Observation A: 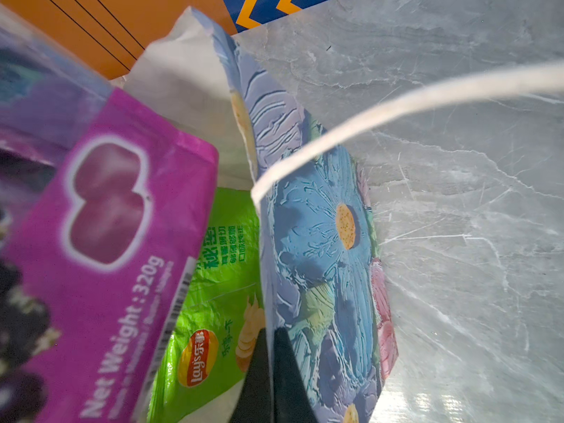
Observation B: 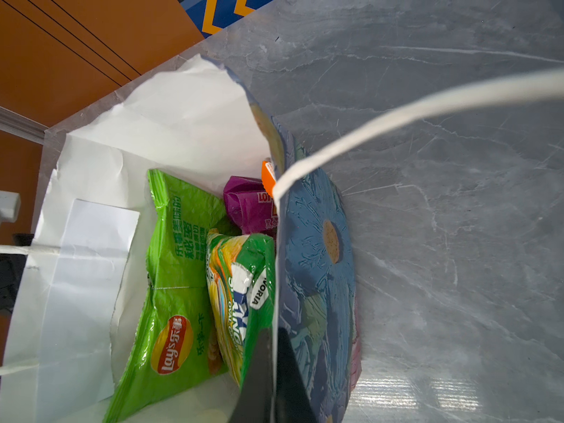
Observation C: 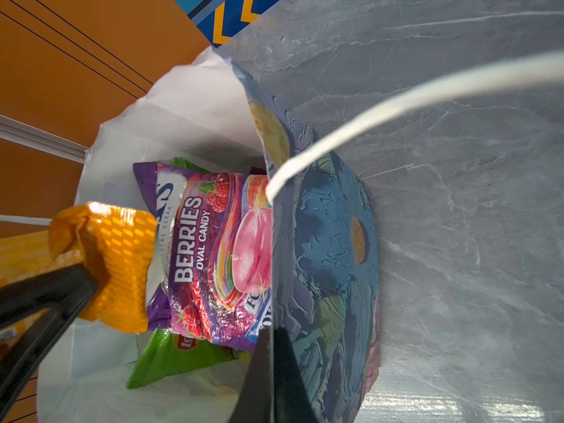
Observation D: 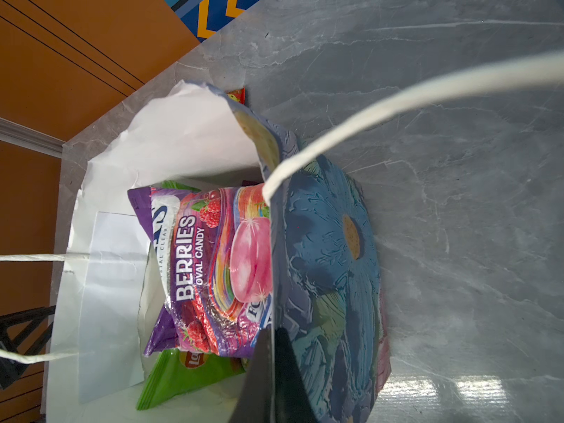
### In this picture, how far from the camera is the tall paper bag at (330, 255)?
Around 16.3 cm.

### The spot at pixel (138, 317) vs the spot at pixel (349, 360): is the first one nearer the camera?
No.

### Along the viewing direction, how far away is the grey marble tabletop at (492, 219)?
Around 27.8 cm.

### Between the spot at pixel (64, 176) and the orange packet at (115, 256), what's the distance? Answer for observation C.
Around 91.4 cm.

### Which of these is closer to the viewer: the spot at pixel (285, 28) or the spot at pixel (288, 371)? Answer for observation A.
The spot at pixel (288, 371).

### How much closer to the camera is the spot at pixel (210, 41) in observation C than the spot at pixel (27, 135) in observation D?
13.7 cm.

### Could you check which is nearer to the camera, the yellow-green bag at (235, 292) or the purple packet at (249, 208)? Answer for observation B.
The yellow-green bag.

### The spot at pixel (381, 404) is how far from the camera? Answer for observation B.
Around 29.0 cm.

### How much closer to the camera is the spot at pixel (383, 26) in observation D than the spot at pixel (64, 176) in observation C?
37.2 cm.

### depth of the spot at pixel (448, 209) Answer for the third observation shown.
Around 28.6 cm.

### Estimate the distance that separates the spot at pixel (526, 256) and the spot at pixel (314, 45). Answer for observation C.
Around 40.6 cm.

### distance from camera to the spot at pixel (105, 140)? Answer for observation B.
Around 16.5 cm.

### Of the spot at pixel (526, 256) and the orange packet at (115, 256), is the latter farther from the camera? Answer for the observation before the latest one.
No.

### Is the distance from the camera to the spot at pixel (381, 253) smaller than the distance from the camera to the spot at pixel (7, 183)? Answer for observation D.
Yes.

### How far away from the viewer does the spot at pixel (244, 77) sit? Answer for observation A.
Around 10.7 cm.

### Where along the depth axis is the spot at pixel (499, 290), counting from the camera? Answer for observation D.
Around 26.7 cm.

